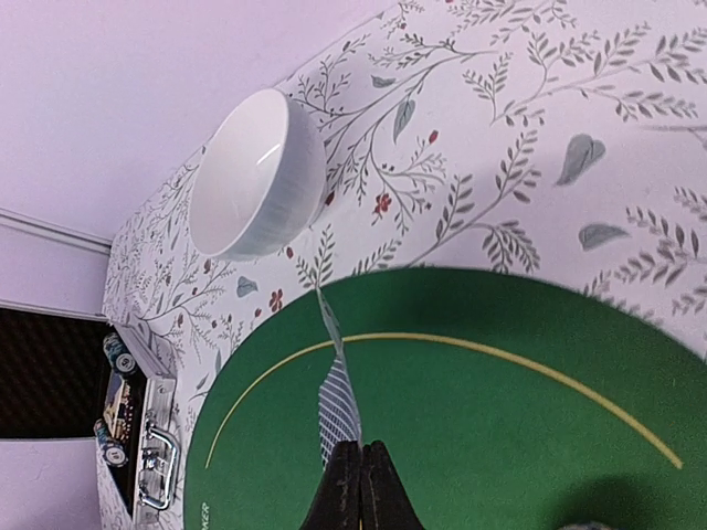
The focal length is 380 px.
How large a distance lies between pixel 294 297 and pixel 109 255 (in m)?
0.656

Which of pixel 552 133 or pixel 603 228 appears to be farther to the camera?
pixel 552 133

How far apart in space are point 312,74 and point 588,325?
30.3 centimetres

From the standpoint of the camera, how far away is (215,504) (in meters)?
0.268

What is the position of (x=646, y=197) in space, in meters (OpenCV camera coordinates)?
(0.125, -0.028, 0.127)

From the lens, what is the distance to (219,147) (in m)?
0.266

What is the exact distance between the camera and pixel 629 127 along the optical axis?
0.136m

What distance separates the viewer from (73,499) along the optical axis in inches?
20.87

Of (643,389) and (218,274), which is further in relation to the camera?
(218,274)

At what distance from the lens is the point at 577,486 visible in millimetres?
117

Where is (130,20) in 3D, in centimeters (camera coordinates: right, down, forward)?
(-20.6, -22.2, 25.2)

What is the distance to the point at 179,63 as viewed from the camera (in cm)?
31.5

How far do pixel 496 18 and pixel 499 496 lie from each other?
0.889 ft

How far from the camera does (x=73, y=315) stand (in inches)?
16.39

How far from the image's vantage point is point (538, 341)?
147mm

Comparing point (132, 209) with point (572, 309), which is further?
point (132, 209)

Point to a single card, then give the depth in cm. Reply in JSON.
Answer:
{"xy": [336, 403], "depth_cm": 9.4}

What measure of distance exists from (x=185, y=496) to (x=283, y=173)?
33.3 cm
